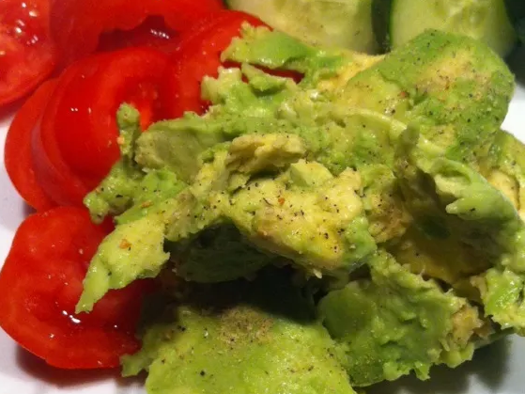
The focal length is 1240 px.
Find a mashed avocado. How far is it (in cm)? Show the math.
Location: (327, 244)
Edge pixels: (146, 383), (511, 93)
Size in pixels = √((511 − 146)² + (383 − 93)²) = 466 px
Actual size ≈ 10.7 cm
Depth = focal length × actual size / size in pixels = 1240 × 10.7 / 466 = 28.5 cm
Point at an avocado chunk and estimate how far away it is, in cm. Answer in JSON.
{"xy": [255, 388], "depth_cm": 27.9}
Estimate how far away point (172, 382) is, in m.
0.287
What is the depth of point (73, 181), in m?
0.313
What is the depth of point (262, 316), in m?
0.287
